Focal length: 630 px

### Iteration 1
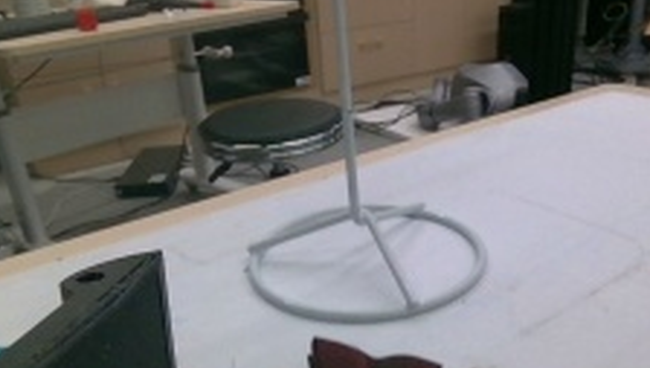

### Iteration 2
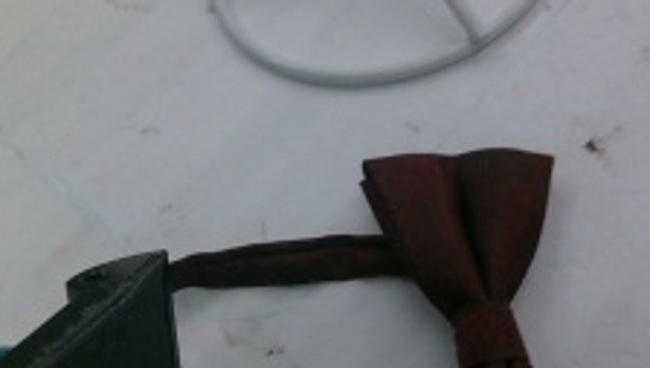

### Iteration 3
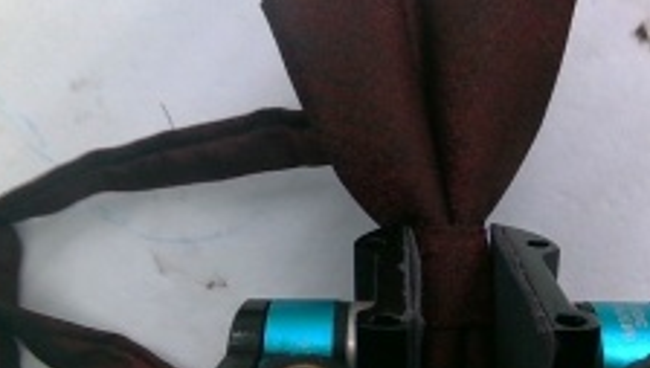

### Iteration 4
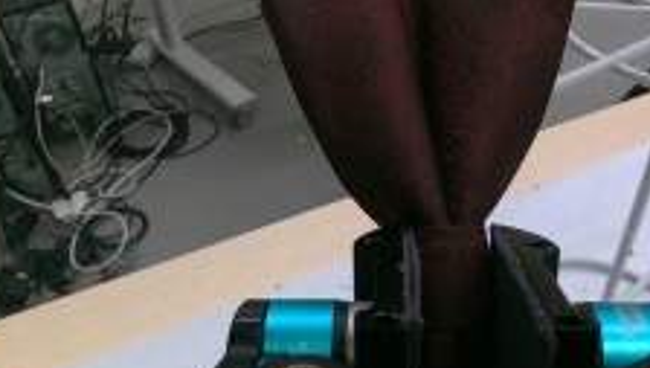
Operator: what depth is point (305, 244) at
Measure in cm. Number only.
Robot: 43.8
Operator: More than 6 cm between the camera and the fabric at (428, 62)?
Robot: Yes.
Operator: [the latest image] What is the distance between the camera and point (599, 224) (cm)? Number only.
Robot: 40.9
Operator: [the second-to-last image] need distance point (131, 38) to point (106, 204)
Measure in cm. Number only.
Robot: 4.4
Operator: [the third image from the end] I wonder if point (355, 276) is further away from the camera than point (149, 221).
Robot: No.
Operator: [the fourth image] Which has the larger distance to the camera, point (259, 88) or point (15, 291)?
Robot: point (259, 88)
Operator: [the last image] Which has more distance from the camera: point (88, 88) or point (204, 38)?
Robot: point (204, 38)
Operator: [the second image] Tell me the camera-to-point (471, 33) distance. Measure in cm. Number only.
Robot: 21.6
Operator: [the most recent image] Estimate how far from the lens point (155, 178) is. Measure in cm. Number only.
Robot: 154.2
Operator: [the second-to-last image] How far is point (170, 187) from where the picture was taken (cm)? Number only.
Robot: 15.8
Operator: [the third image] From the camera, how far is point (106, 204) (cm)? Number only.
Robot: 16.1
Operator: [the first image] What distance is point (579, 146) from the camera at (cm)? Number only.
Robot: 53.3
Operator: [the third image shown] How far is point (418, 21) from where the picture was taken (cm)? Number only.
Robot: 9.7
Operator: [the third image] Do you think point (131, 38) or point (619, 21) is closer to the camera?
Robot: point (619, 21)
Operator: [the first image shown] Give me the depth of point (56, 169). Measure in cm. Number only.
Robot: 258.6
